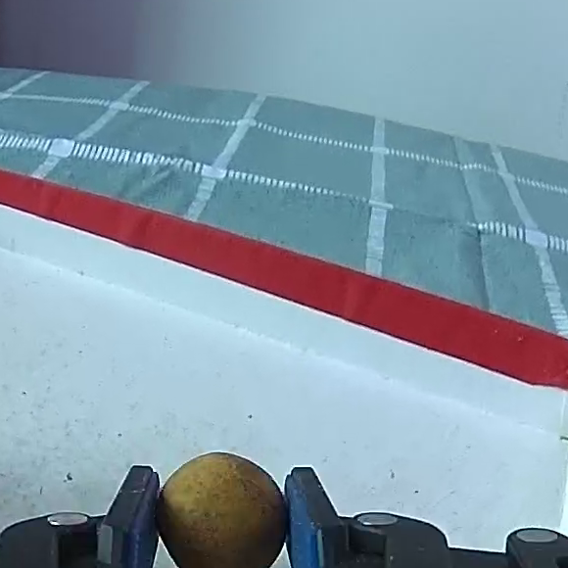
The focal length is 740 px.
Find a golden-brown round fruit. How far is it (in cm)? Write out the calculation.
Location: (219, 512)
Opposite edges: (168, 552), (277, 486)
Size in pixels = sqrt((277 - 168)^2 + (552 - 486)^2) = 127 px
Physical size ≈ 2.3 cm
Depth = focal length * physical size / size in pixels = 740 * 2.3 / 127 = 13.4 cm
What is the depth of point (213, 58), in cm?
109.8
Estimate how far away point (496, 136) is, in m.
0.958
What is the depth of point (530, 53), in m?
0.884
